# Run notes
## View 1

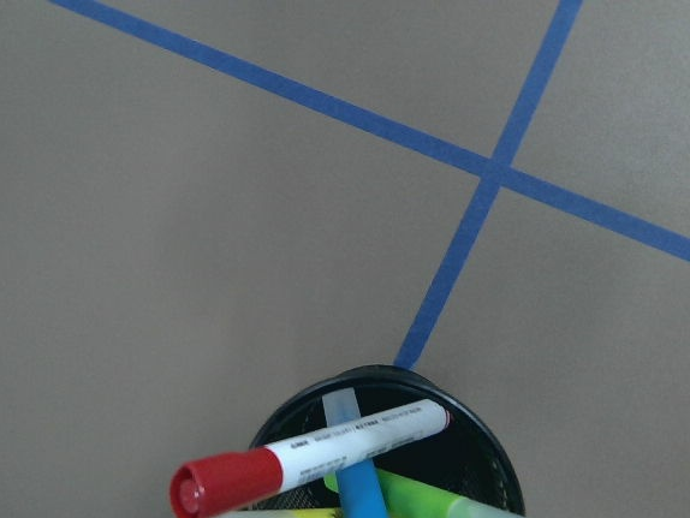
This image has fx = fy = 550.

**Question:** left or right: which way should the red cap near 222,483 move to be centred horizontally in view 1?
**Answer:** Right.

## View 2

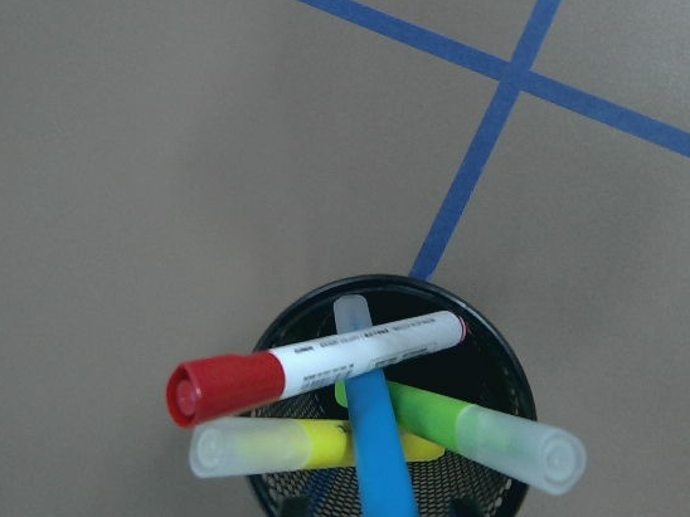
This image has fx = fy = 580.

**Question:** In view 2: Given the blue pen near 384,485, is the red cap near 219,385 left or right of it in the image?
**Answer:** Left.

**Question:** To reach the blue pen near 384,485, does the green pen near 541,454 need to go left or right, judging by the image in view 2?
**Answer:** Left.

